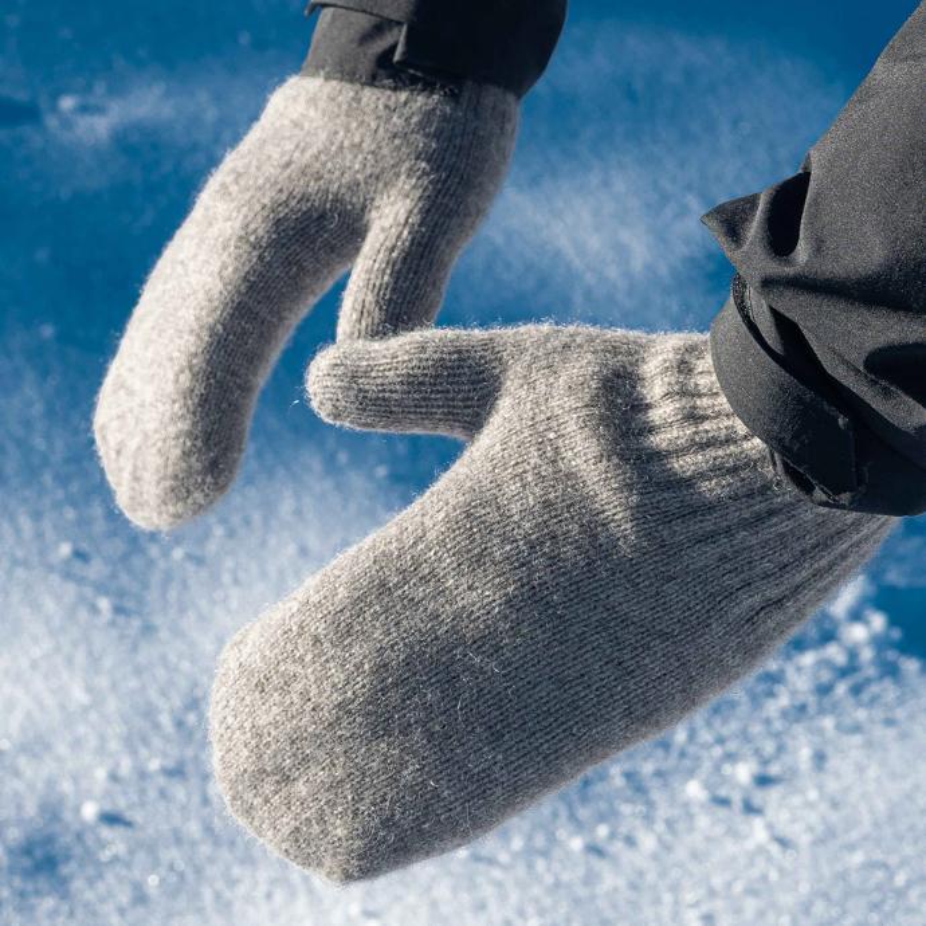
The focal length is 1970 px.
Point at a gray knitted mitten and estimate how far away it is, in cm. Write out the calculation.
Position in the image: (517, 589)
Edge pixels: (238, 815), (732, 418)
Size in pixels = √((732 - 238)² + (815 - 418)²) = 634 px
Physical size ≈ 22.0 cm
Depth = focal length × physical size / size in pixels = 1970 × 22.0 / 634 = 68.4 cm
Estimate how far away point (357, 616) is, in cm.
67.8
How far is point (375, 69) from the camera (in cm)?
76.7
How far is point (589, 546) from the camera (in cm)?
67.7
